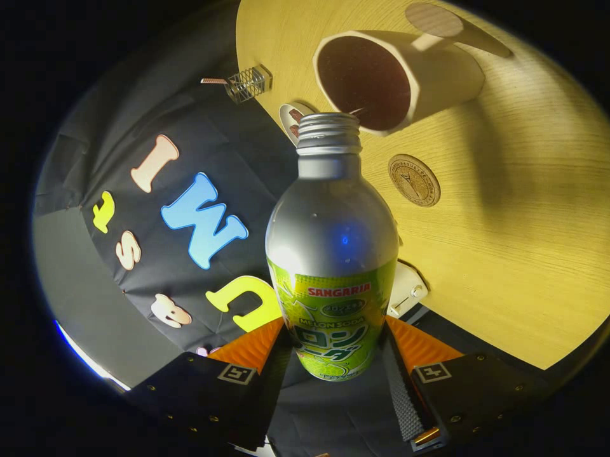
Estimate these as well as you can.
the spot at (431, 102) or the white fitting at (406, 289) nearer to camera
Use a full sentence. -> In this photo, of the spot at (431, 102) and the white fitting at (406, 289), the one closer to the camera is the spot at (431, 102).
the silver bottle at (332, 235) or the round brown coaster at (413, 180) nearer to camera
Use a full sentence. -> In this photo, of the silver bottle at (332, 235) and the round brown coaster at (413, 180), the one closer to the camera is the silver bottle.
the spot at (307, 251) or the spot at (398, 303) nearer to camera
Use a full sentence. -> In this photo, of the spot at (307, 251) and the spot at (398, 303), the one closer to the camera is the spot at (307, 251).
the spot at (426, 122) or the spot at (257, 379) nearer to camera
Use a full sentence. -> In this photo, of the spot at (426, 122) and the spot at (257, 379), the one closer to the camera is the spot at (257, 379).
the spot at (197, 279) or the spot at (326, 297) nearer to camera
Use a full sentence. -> In this photo, of the spot at (197, 279) and the spot at (326, 297), the one closer to the camera is the spot at (326, 297).
